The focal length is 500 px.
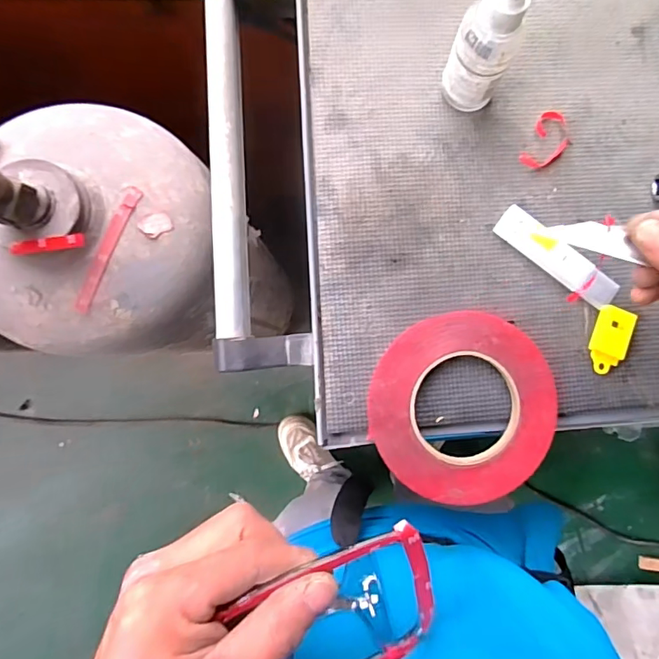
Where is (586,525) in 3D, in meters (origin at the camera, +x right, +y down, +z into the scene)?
(0.699, 0.522, 1.309)

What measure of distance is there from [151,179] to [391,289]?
0.850ft

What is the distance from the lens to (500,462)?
361 millimetres

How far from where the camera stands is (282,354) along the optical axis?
0.411 metres

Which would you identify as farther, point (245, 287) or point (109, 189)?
point (109, 189)

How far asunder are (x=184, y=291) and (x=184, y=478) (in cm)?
103.3

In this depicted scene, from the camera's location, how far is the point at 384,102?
0.377m

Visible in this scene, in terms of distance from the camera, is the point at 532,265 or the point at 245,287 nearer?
the point at 532,265

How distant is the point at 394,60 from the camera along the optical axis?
1.232 ft

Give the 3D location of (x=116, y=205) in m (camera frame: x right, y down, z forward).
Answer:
(-0.186, -0.114, 0.472)

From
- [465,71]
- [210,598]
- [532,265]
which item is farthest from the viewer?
[532,265]

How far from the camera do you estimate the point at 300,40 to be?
0.380 meters

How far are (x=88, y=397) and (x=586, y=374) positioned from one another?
52.09 inches

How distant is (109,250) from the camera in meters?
0.473

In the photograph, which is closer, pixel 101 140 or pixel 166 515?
pixel 101 140

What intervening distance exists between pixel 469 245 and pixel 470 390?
11.1 centimetres

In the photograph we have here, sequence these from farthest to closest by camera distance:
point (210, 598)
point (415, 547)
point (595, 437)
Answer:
point (595, 437) > point (415, 547) > point (210, 598)

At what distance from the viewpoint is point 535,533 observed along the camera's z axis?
49.1 cm

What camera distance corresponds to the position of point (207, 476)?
1.401 m

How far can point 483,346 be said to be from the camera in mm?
360

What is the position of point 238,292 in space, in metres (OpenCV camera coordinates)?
(-0.069, -0.031, 0.412)

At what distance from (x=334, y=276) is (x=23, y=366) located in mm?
1266

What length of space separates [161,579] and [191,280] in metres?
0.316
